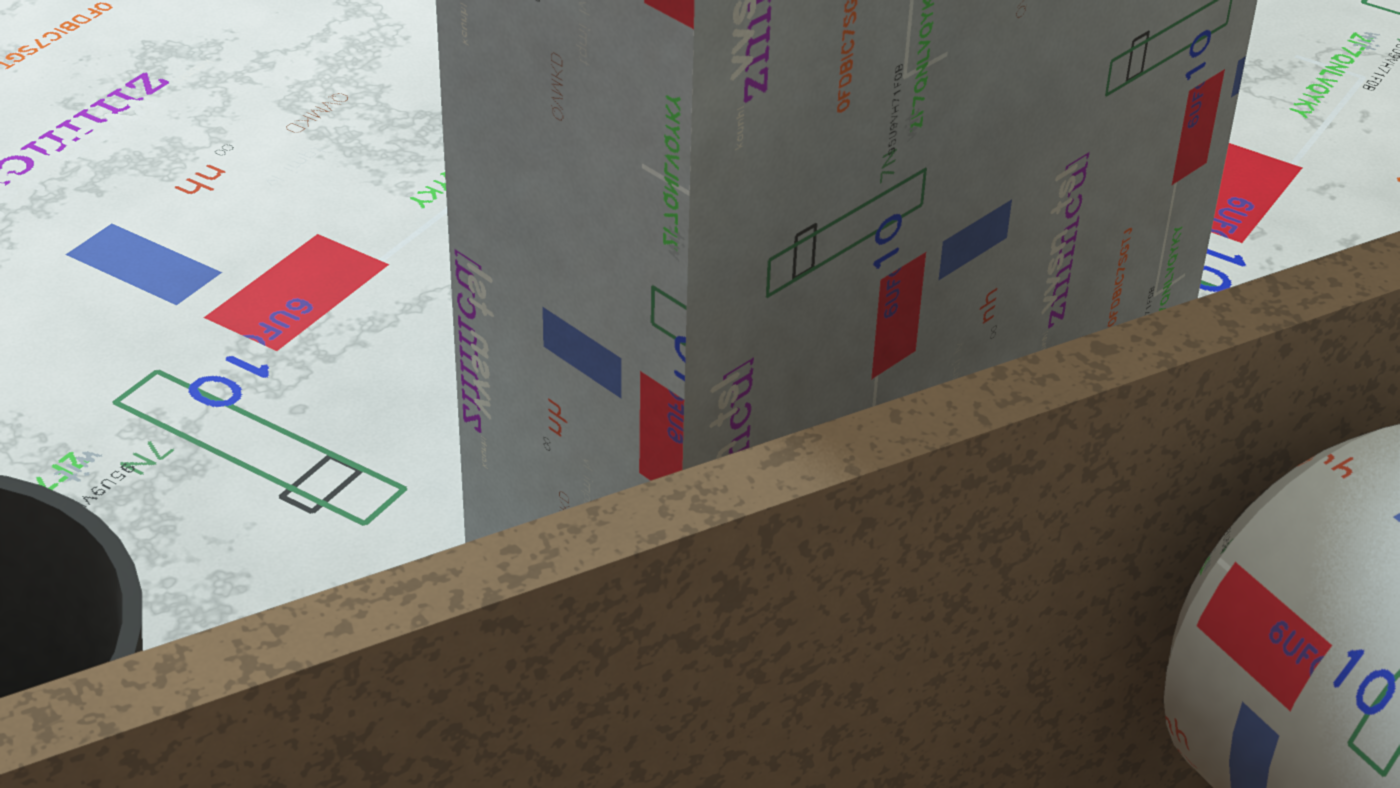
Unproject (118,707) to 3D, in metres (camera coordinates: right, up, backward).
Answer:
(-0.077, -0.041, -0.305)

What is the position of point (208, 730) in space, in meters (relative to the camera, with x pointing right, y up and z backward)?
(-0.066, -0.045, -0.310)

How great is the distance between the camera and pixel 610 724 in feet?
1.15

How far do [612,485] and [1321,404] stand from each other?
0.425 feet

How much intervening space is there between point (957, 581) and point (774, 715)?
0.04m

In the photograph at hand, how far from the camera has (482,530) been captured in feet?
1.57

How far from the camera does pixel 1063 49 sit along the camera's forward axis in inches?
17.35

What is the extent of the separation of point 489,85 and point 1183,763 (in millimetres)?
184

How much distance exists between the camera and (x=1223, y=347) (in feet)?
1.22

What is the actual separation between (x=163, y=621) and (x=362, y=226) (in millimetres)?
147

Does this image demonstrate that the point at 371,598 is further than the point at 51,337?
No

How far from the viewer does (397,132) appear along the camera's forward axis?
633 mm

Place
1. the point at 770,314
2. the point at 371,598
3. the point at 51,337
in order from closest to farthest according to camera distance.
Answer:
the point at 371,598
the point at 770,314
the point at 51,337

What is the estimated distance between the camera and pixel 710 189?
37.9 centimetres

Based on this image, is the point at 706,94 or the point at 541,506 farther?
the point at 541,506

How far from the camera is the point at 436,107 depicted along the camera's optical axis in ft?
2.11

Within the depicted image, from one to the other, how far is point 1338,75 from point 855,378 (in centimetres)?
28.9

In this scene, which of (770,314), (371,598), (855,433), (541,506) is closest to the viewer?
(371,598)

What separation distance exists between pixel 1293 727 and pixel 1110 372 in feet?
0.20

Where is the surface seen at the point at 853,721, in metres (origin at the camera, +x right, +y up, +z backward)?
(0.025, -0.054, -0.381)

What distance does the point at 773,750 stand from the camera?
37.5 cm

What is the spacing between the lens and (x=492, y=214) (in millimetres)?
421

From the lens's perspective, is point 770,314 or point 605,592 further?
point 770,314
